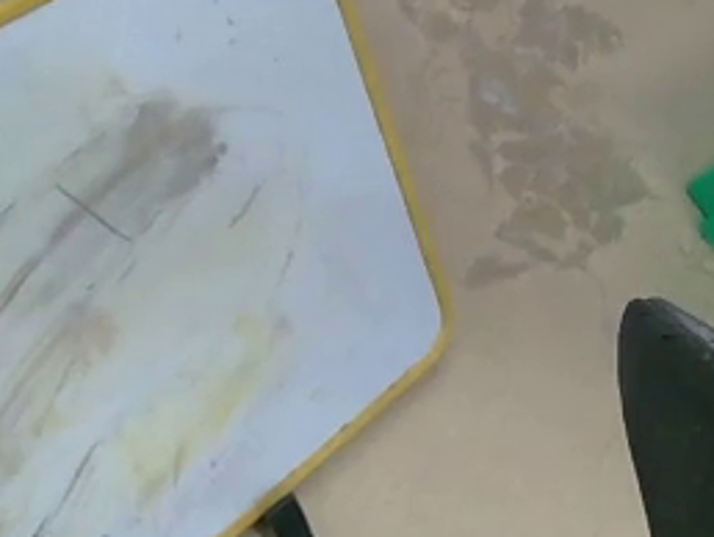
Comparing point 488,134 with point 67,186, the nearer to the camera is point 67,186.
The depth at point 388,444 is 46 cm.
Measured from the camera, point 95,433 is 36 cm away.
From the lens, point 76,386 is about 35 cm away.
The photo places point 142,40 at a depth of 33 cm.
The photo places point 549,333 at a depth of 50 cm.
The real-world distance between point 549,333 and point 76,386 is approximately 23 cm.
